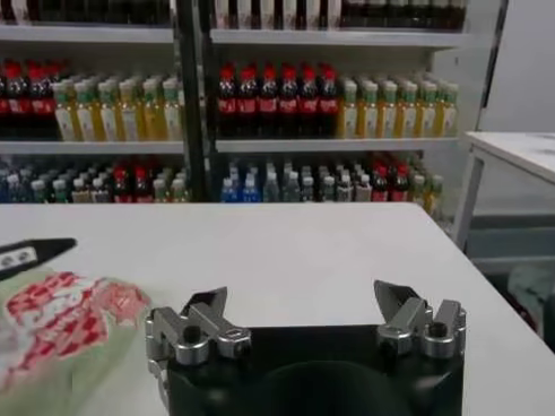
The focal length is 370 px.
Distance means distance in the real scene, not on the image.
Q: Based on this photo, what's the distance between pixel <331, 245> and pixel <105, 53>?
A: Looks like 137.3 centimeters.
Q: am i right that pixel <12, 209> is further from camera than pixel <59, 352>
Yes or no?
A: yes
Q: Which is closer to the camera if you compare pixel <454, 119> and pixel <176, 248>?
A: Pixel <176, 248>.
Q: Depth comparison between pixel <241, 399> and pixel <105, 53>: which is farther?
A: Pixel <105, 53> is further.
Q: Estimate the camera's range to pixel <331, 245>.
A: Estimated at 52.3 centimeters.
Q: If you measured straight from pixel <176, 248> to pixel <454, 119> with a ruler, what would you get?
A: My estimate is 118.0 centimeters.
